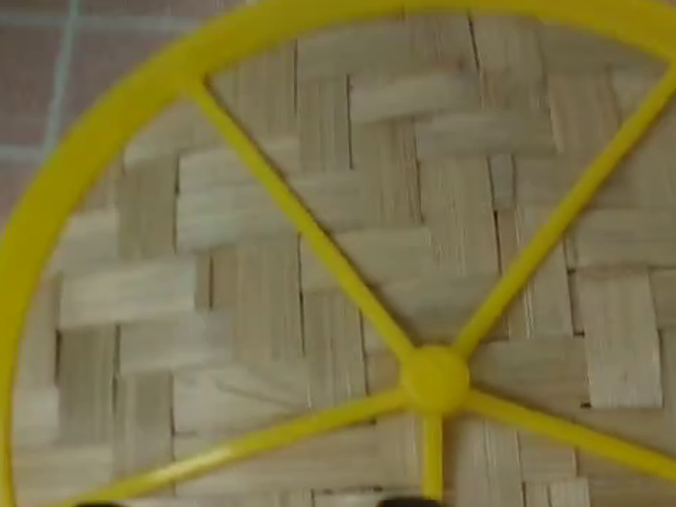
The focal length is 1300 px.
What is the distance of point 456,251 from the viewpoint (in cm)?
29.0

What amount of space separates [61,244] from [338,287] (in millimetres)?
64

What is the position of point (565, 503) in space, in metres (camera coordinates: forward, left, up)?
(0.269, -0.045, -0.050)

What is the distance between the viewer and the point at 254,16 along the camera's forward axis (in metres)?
0.308

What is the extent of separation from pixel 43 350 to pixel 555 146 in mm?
122

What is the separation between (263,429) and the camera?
27.9 centimetres

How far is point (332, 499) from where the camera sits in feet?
0.895

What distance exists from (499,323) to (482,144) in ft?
0.139

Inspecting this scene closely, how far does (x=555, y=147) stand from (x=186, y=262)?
0.085m

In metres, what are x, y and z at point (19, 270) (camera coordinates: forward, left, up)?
(0.293, 0.073, -0.004)

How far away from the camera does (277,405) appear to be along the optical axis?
0.280 metres

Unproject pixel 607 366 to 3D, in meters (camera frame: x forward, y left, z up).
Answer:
(0.279, -0.055, -0.024)

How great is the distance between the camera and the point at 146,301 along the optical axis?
0.290m

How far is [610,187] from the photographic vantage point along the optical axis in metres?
0.291

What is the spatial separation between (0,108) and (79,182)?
3.4cm

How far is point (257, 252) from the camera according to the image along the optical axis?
0.956 feet

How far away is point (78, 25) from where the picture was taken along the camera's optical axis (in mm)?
320

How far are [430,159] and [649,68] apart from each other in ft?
0.167
